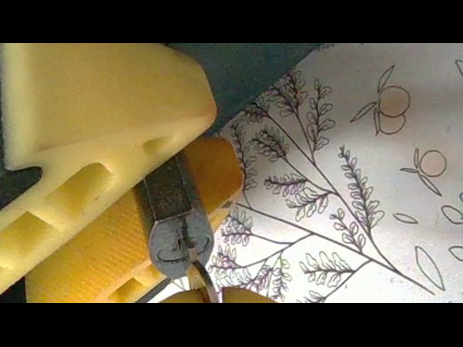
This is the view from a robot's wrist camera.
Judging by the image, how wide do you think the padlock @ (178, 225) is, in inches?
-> 0.4in
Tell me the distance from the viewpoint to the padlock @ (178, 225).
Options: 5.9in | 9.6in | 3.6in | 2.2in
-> 3.6in
